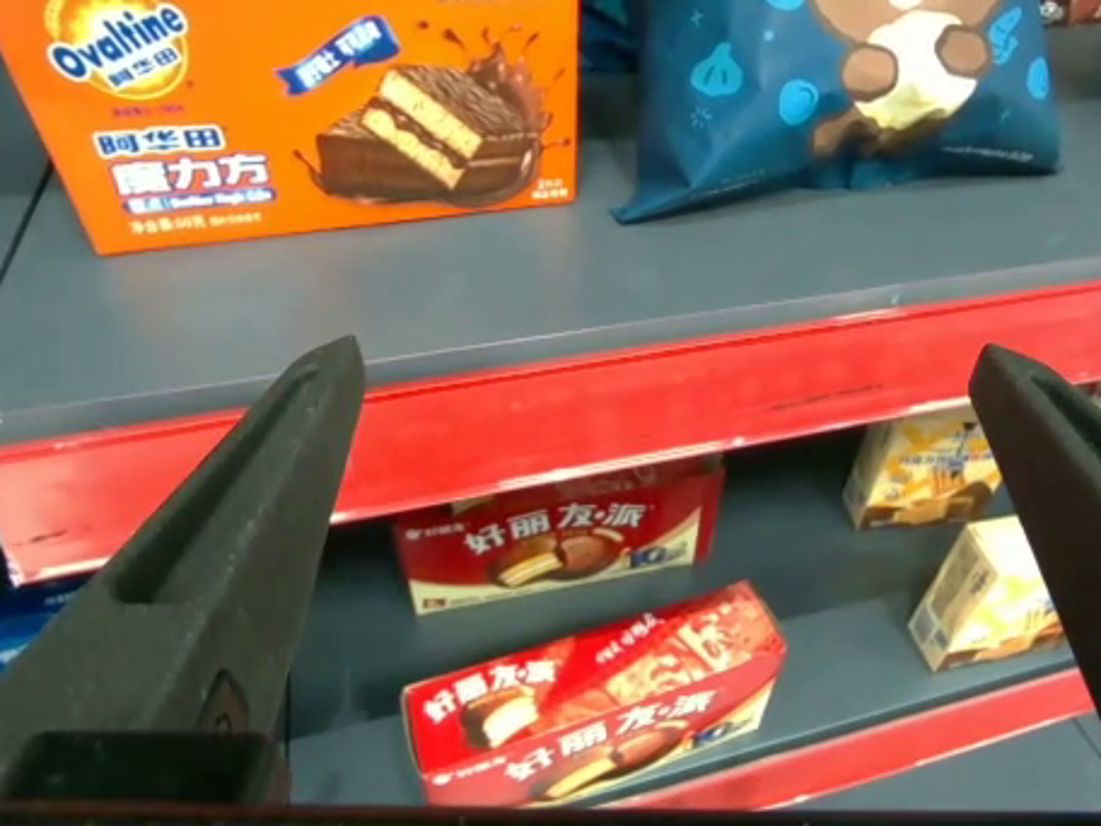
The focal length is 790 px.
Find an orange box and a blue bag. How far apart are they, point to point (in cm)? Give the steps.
Orange box: pixel (274, 97), depth ~ 26.3 cm
Blue bag: pixel (848, 68), depth ~ 28.4 cm
Offset across the image ~ 19.9 cm
Depth offset = 28.4 - 26.3 = 2.1 cm
Straight-line distance = sqrt(offset across the image**2 + depth offset**2) = sqrt(19.9**2 + 2.1**2) = 20.0 cm
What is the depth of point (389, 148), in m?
0.283
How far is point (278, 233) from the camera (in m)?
0.293
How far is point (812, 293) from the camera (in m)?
0.278
